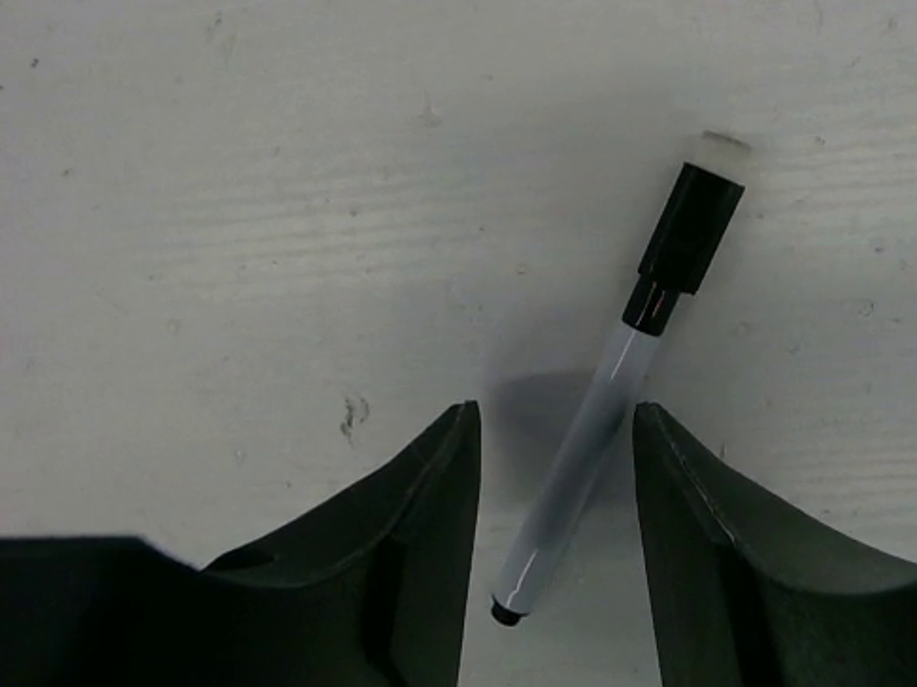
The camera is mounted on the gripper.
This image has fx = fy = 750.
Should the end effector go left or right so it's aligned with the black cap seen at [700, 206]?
right
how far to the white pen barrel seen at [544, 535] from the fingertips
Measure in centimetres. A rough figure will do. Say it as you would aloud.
three centimetres
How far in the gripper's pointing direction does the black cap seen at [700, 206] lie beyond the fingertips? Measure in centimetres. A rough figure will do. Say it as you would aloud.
two centimetres
